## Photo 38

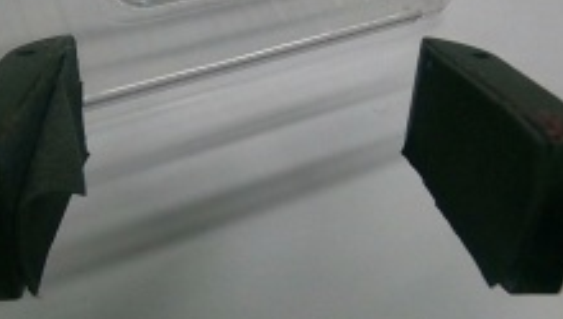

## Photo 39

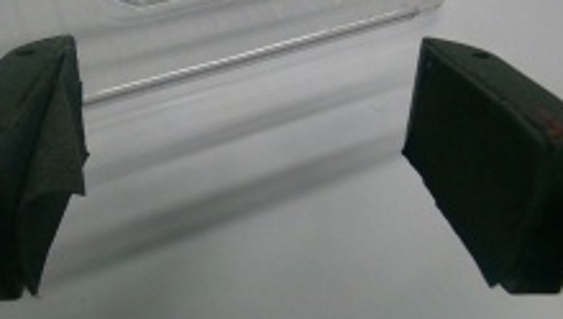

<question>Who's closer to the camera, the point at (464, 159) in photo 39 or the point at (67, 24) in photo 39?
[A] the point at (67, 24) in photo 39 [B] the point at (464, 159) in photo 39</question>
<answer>B</answer>
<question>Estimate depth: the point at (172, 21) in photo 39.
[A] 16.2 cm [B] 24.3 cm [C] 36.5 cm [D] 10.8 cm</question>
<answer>A</answer>
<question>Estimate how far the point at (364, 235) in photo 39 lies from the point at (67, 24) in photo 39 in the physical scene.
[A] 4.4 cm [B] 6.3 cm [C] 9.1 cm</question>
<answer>C</answer>
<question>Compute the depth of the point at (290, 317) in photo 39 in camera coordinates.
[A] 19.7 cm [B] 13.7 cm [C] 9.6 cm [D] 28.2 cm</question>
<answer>B</answer>
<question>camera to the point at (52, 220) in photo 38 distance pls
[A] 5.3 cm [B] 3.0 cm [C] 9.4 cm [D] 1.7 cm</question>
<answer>C</answer>
